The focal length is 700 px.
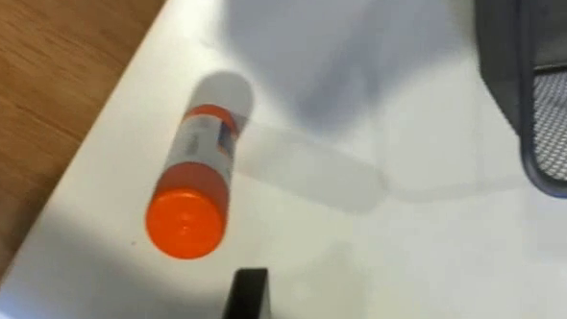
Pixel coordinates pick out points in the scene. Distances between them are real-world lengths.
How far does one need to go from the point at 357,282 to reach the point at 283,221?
0.052m

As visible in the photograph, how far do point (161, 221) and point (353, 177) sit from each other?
5.20 inches

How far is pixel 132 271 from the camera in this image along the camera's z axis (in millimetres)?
356

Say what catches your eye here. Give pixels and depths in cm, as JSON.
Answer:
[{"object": "glue stick", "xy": [197, 179], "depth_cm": 24.0}]

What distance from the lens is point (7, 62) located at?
1.067 metres

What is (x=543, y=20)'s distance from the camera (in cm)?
31.7

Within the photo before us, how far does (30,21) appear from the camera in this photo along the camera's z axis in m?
1.047

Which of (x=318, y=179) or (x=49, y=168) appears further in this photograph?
(x=49, y=168)

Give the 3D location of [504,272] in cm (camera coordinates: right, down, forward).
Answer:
(11.7, 6.0, 36.3)

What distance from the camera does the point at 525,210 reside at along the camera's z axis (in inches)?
13.81

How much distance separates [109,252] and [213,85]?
0.100 m

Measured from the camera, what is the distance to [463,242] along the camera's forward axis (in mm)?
356

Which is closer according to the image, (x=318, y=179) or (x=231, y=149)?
(x=231, y=149)

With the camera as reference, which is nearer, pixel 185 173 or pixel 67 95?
pixel 185 173

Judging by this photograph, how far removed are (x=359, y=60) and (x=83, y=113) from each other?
2.761 ft

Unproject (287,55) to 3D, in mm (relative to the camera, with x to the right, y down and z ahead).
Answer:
(2, -46, 321)

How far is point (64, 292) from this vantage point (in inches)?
14.13

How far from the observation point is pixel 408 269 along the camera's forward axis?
361 millimetres
